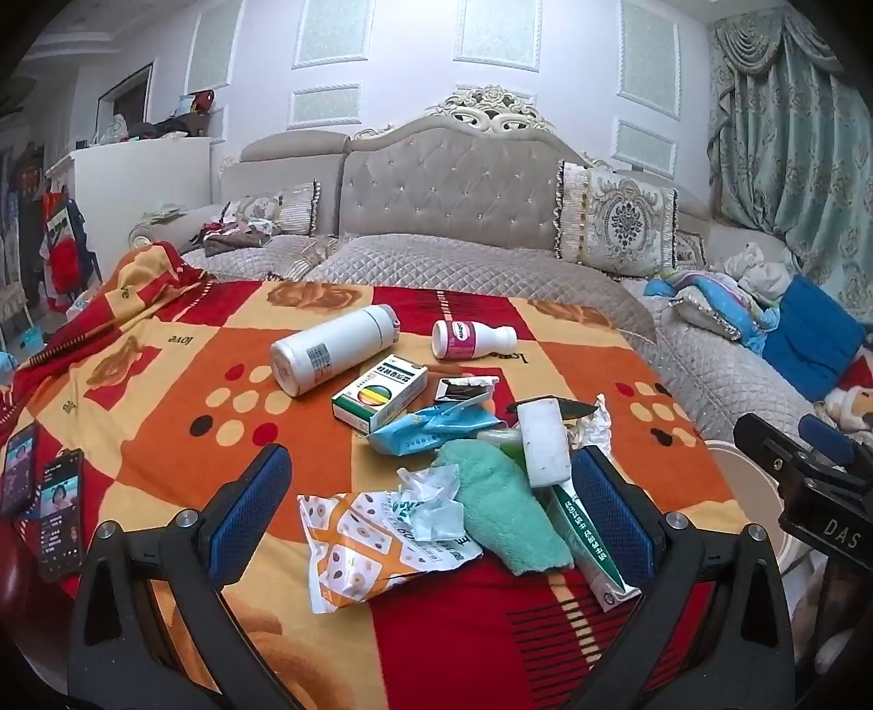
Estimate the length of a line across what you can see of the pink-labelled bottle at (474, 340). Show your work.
Physical size ≈ 4.8 cm
Opposite edges: (474, 321), (474, 359)
Size in pixels = 359 - 321 = 38 px
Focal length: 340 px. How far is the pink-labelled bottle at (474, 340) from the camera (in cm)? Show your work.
Depth = focal length · physical size / size in pixels = 340 · 4.8 / 38 = 42.9 cm
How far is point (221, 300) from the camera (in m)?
0.564
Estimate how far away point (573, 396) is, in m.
0.391
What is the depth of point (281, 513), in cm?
22.8
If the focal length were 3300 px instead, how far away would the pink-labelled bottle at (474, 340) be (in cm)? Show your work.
Depth = focal length · physical size / size in pixels = 3300 · 4.8 / 38 = 416.8 cm
